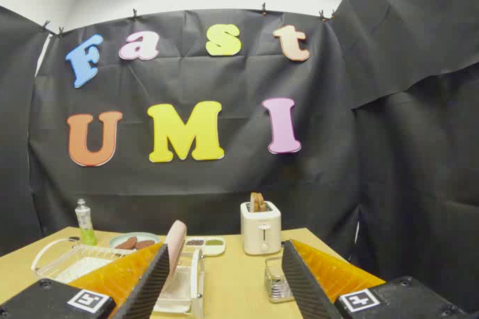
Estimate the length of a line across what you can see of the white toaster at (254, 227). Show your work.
True size ≈ 12.6 cm
Endpoints: (240, 228), (280, 226)
Apparent size = sqrt((280 - 240)^2 + (228 - 226)^2) = 40 px
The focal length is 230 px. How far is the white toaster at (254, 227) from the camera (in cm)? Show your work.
Distance from the camera = focal length * true size / apparent size = 230 * 12.6 / 40 = 72.5 cm
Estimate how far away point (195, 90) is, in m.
1.042
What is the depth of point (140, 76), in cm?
101.7
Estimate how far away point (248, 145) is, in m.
1.042
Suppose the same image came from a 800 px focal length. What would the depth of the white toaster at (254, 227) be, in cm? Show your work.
Distance from the camera = focal length * true size / apparent size = 800 * 12.6 / 40 = 252.0 cm
